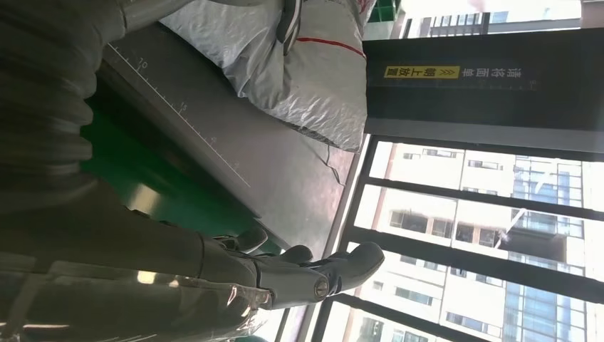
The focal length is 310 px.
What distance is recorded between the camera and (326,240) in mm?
596

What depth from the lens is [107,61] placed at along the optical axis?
172 millimetres

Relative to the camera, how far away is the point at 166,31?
0.200 meters

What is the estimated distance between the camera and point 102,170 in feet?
0.860

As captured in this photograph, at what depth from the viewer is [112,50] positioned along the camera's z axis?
173 mm
